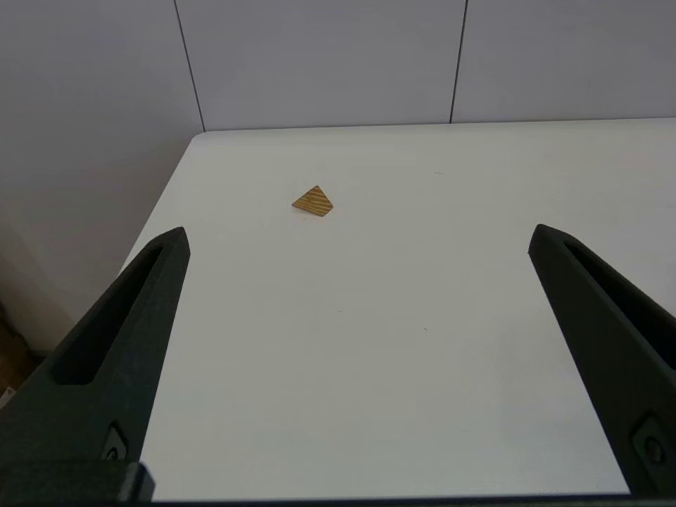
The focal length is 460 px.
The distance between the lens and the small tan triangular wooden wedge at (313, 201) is 0.570 m.
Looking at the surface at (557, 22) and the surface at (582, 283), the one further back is the surface at (557, 22).
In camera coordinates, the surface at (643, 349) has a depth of 0.080 m.
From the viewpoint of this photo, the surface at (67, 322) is 1.098 m away.
